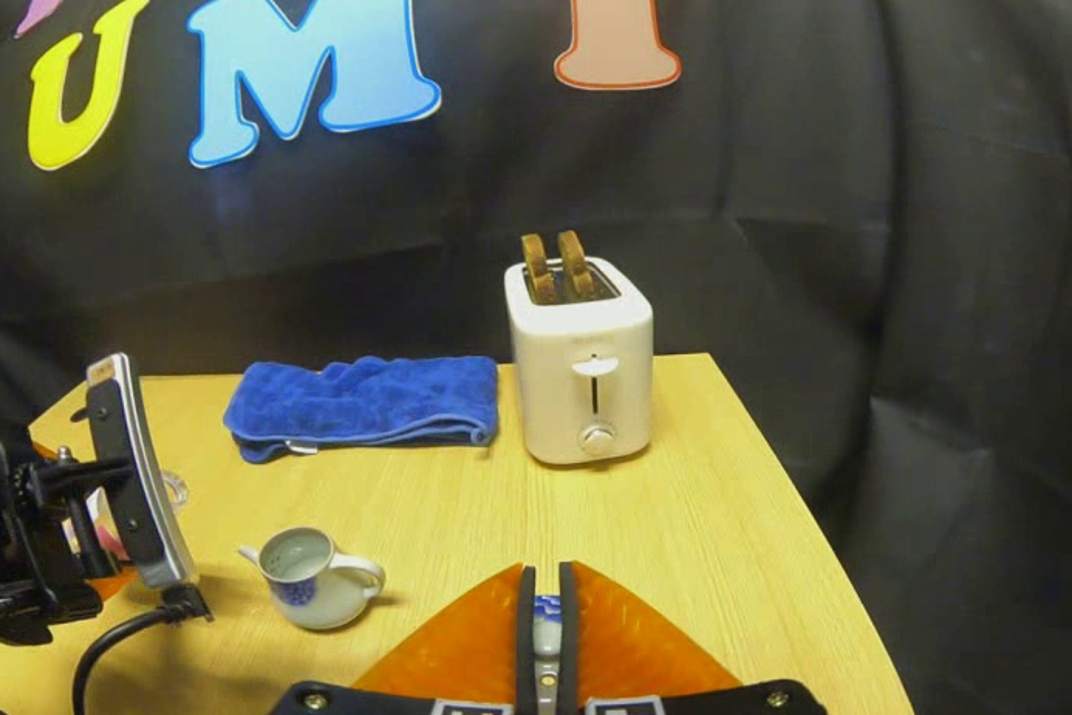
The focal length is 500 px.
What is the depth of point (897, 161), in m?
0.415
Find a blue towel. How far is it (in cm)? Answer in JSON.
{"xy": [372, 400], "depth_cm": 53.6}
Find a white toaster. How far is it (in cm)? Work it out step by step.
Pixel: (577, 338)
Endpoints: (516, 367), (651, 350)
Apparent span = sqrt((651 - 516)^2 + (367 - 350)^2) = 136 px
Physical span ≈ 11.6 cm
Distance from the camera = focal length * physical span / apparent span = 500 * 11.6 / 136 = 42.6 cm
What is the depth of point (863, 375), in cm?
52.1
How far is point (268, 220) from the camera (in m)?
0.556
